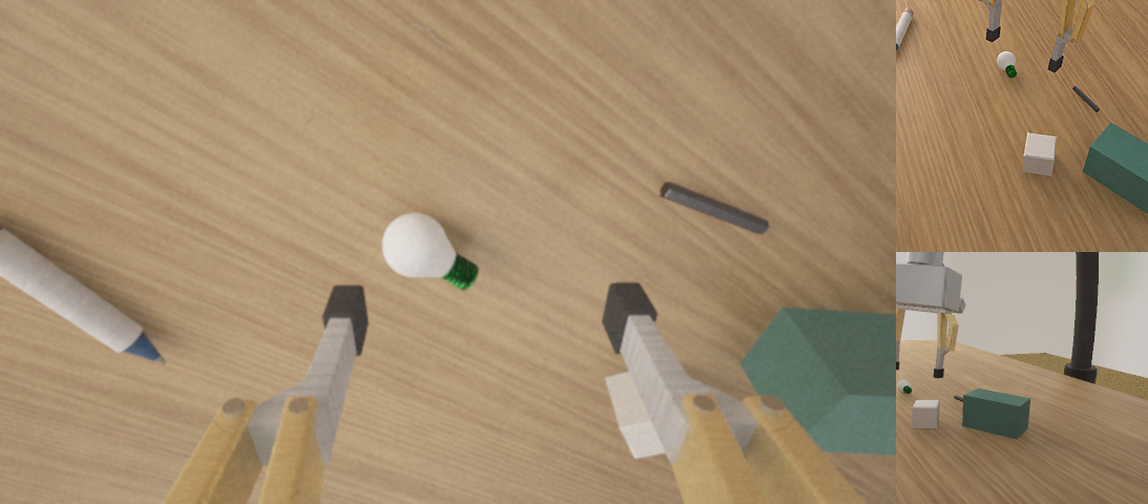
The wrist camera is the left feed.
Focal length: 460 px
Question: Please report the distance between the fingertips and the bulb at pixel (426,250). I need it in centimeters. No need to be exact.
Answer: ~3 cm

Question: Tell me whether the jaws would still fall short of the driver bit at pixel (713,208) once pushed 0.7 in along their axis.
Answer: Yep

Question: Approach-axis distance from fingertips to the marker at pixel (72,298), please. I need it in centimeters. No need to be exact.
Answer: ~3 cm

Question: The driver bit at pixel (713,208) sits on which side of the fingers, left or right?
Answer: Right

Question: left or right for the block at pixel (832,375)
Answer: Right

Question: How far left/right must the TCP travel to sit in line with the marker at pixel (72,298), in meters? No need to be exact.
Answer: 0.17 m to the left

